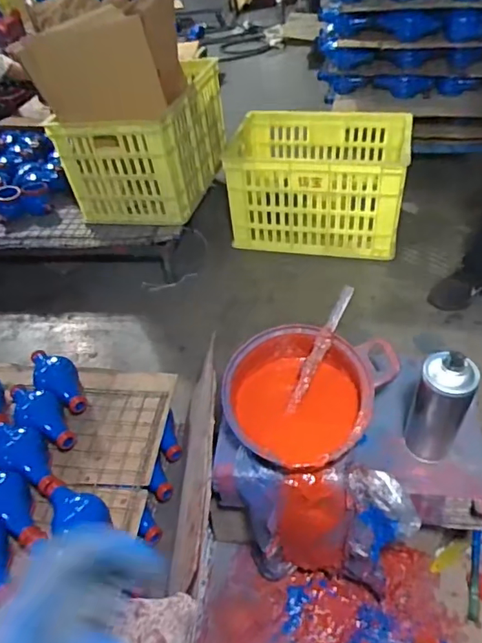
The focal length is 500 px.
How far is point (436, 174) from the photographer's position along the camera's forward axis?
1822 millimetres

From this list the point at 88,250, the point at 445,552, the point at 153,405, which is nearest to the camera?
the point at 445,552

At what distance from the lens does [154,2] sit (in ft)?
3.82

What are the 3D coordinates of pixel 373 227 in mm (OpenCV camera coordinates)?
(389, -277, 1467)

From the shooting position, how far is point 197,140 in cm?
149.5

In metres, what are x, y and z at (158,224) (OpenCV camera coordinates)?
(-0.240, -0.283, 1.449)

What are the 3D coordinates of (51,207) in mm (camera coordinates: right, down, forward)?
(-640, -383, 1682)

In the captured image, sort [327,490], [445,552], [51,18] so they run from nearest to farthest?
1. [327,490]
2. [445,552]
3. [51,18]

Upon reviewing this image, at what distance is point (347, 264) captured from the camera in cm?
152.5

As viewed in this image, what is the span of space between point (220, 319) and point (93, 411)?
1.511 ft

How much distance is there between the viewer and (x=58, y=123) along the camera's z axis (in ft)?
4.58

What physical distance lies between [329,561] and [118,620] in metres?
0.38

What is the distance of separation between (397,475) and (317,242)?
37.95 inches

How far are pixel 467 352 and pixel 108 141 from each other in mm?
1066

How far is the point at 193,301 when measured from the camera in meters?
1.42

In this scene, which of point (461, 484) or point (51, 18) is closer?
point (461, 484)

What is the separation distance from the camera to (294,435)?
71.3 cm

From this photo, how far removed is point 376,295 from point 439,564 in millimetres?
738

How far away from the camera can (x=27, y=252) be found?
1.52 m

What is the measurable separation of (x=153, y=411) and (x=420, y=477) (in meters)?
0.54

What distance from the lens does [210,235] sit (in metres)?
1.71

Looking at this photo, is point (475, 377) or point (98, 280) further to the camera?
point (98, 280)

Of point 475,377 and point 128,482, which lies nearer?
point 475,377
